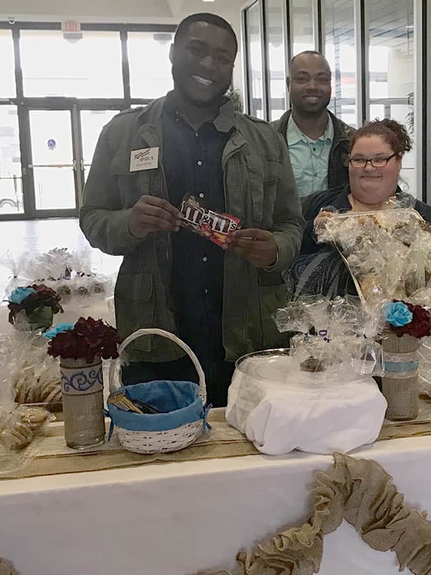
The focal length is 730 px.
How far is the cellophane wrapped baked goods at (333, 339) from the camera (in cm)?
166.4
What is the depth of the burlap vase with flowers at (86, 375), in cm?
153.4
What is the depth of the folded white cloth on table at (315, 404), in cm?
153.0
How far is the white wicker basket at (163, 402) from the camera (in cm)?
152.1
